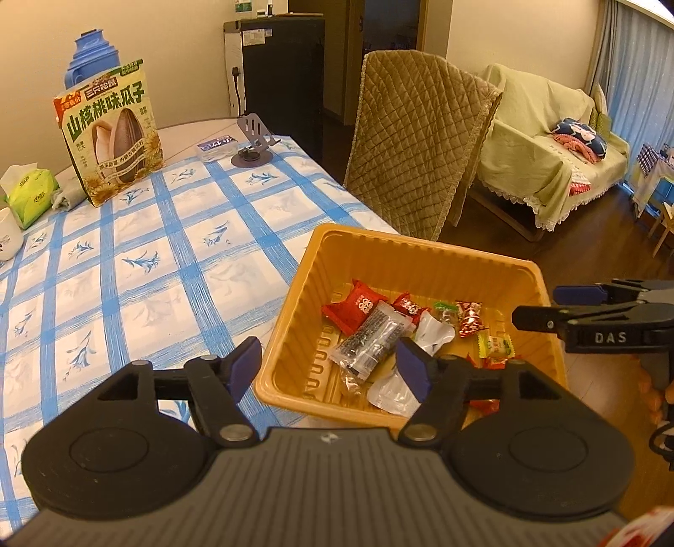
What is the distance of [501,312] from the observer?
13.74 inches

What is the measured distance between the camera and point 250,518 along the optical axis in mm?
37

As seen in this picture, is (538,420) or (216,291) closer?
(538,420)

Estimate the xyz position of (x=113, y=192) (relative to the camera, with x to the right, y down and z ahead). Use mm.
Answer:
(-441, -150, 525)

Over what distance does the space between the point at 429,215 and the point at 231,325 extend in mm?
694

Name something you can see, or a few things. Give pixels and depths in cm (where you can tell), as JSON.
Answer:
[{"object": "wrapped snacks", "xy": [371, 337], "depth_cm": 30.2}, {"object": "tabletop", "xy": [127, 261], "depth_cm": 39.6}, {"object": "phone stand", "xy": [252, 141], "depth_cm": 55.7}, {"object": "green tissue pack", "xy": [32, 194]}, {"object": "orange tray", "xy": [421, 246], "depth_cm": 33.9}, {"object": "sunflower-seed box", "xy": [110, 135], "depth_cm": 45.6}]

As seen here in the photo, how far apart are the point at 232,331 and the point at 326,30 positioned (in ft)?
9.755

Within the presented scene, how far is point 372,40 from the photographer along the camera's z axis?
2.254m

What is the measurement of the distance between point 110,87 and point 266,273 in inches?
18.30

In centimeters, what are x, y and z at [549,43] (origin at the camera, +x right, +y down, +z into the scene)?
(195.0, -196.8, 171.1)

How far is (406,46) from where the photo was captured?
238.1 centimetres

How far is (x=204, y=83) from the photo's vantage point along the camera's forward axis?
1.047 metres

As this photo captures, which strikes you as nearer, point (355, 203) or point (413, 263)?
point (413, 263)

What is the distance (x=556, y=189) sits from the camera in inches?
52.31

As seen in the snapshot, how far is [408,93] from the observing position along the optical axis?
2.482ft

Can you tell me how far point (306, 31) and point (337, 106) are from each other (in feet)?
6.759

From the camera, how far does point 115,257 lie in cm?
40.1

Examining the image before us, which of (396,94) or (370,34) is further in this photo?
(370,34)
